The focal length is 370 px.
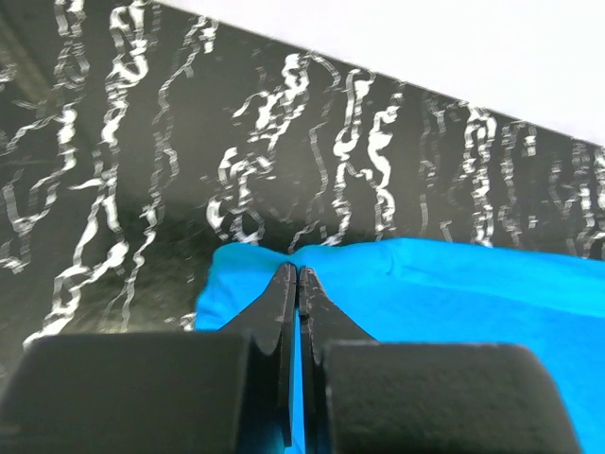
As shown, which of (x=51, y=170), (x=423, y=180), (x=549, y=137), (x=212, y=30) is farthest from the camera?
(x=549, y=137)

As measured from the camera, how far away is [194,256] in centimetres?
32.8

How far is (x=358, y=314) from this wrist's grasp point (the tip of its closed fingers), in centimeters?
21.4

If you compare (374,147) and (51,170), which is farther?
(374,147)

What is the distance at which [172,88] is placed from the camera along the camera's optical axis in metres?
0.344

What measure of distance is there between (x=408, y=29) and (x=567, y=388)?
418mm

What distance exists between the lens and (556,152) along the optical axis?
18.97 inches

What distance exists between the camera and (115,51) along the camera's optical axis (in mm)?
333

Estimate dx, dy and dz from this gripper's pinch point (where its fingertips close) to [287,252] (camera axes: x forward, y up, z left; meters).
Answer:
(0.206, -0.001, 0.014)

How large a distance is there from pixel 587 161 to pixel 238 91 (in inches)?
18.63

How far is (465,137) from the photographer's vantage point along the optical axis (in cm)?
44.0

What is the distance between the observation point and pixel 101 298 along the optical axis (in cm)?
30.1

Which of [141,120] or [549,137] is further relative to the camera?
[549,137]

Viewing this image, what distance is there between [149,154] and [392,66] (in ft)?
0.888

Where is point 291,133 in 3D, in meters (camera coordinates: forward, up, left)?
(0.373, 0.098, 0.012)

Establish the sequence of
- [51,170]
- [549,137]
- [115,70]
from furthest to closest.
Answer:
[549,137]
[115,70]
[51,170]

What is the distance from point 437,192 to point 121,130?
0.329 meters

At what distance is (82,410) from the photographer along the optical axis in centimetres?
3.1

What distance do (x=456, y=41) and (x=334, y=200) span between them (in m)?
0.193

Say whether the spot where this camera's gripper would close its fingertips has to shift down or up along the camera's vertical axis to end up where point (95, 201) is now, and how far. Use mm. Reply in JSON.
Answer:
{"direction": "up", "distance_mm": 43}

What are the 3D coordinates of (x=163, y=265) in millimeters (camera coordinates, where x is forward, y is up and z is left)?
(319, -30, 122)

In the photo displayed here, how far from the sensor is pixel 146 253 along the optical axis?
0.317 m

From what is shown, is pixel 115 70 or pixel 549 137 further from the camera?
pixel 549 137

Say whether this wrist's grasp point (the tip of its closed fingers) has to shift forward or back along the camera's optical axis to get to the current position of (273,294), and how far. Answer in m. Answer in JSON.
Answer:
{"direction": "back", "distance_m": 0.037}

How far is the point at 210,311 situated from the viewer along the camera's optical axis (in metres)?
0.313

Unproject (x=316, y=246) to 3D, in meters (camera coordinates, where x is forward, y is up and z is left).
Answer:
(0.334, -0.014, -0.011)

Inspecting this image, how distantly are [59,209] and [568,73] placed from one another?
0.504 m
